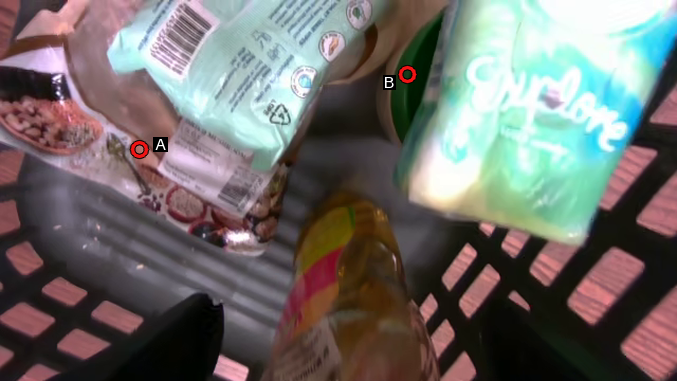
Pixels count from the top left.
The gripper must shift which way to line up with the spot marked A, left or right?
Left
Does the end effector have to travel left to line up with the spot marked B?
No
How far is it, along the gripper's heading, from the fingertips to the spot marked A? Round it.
10 centimeters
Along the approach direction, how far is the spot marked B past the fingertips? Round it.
5 centimeters
